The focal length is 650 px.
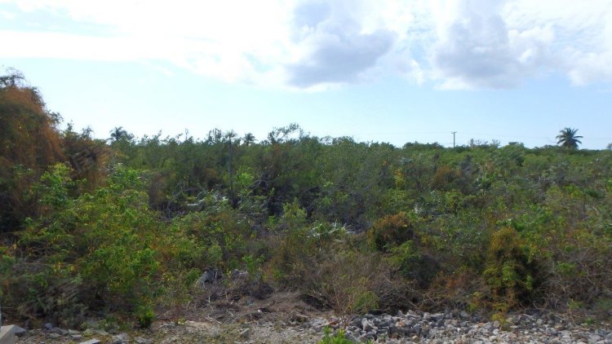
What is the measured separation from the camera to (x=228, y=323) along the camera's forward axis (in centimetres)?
817

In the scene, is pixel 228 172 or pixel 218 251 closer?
pixel 218 251

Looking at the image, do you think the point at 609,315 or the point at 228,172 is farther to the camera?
the point at 228,172

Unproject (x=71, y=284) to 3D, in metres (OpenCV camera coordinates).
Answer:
(-2.65, 1.28, 7.37)

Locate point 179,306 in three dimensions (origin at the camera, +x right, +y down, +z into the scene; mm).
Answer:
(-1546, 1646, 8000)

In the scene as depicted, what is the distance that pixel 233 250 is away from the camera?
11.7 metres

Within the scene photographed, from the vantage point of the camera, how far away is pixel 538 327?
25.9 feet

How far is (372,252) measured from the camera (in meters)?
10.2

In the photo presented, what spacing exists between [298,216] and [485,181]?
7048 millimetres

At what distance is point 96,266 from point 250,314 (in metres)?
2.09

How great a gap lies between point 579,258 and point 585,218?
1.29m

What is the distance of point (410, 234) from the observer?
34.3 ft

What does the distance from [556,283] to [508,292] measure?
605mm

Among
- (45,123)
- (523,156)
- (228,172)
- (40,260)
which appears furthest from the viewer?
(523,156)

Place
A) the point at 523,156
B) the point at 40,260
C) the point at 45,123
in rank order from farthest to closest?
the point at 523,156 > the point at 45,123 > the point at 40,260

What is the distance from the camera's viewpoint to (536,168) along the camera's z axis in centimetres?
1825

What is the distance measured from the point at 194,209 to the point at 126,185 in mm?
3307

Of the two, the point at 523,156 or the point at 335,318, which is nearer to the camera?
the point at 335,318

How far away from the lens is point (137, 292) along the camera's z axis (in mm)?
7770

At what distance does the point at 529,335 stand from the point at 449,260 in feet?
7.51

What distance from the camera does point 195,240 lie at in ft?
38.1

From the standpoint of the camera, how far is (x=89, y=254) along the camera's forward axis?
7.76m

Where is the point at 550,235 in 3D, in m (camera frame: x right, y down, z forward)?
(3.47, 0.90, 9.27)
